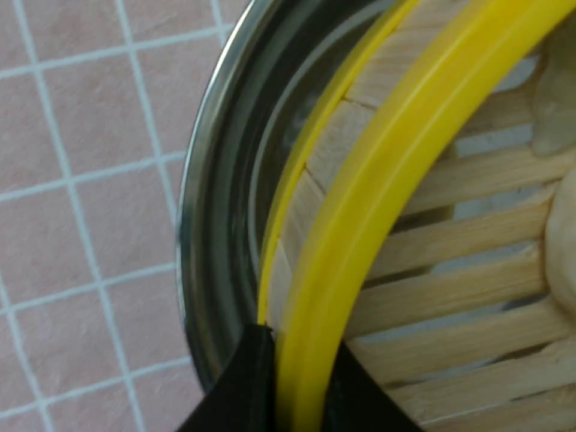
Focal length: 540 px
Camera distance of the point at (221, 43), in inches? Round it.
About 9 inches.
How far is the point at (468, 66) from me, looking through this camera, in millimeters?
Its depth is about 69 millimeters.
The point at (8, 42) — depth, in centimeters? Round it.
About 21 centimeters from the camera.
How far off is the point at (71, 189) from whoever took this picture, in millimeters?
It's 230 millimeters away.
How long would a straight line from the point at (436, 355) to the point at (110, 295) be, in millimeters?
My estimate is 161 millimeters.
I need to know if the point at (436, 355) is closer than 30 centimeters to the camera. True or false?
True.
